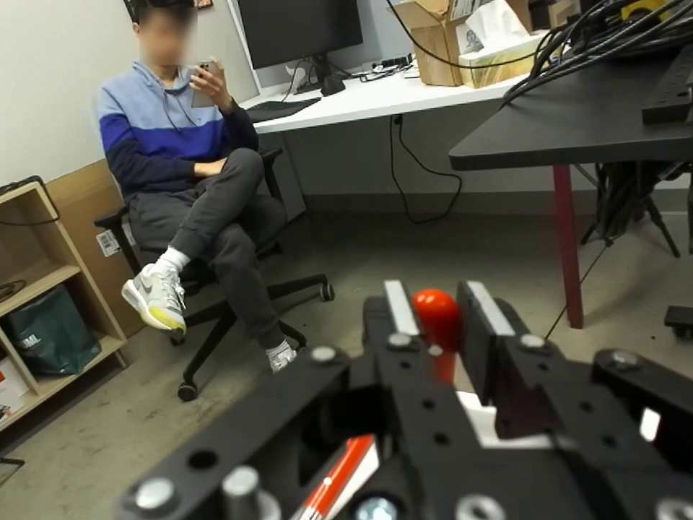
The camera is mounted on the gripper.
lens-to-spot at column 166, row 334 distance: 234cm.
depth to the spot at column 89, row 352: 204cm.
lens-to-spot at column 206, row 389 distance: 186cm.
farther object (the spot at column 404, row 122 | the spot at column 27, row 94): The spot at column 404, row 122.
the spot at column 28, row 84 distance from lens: 207cm.
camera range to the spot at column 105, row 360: 219cm.
